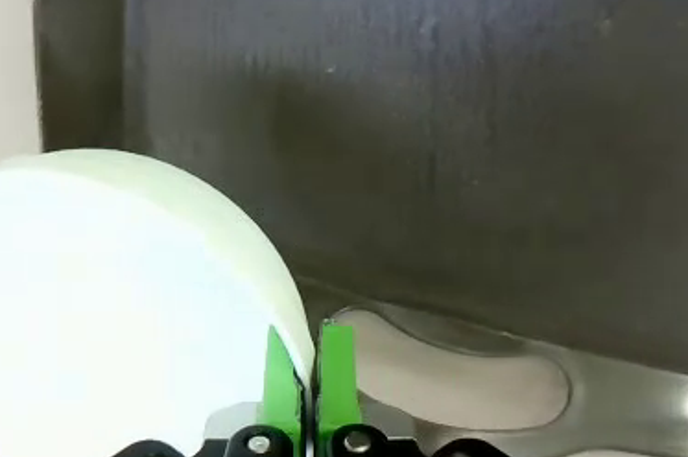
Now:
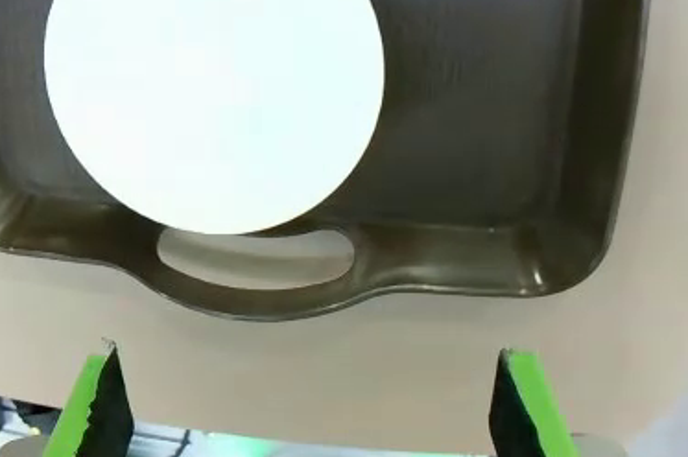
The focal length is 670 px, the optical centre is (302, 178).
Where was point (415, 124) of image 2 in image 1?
[684, 258]
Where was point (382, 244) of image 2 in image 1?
[602, 387]
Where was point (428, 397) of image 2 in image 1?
out of view
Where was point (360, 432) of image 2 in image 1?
out of view
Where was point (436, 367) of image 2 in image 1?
out of view
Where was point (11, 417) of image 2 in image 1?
hidden
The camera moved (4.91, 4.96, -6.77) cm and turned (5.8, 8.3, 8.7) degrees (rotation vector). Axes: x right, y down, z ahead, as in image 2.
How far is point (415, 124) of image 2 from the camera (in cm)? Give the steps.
Same point in image 1: (684, 258)
Lens distortion: too large to triangulate
Depth ~ 26.4 cm
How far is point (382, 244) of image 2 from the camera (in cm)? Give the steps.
Same point in image 1: (602, 387)
Lens distortion: too large to triangulate
Depth ~ 27.6 cm
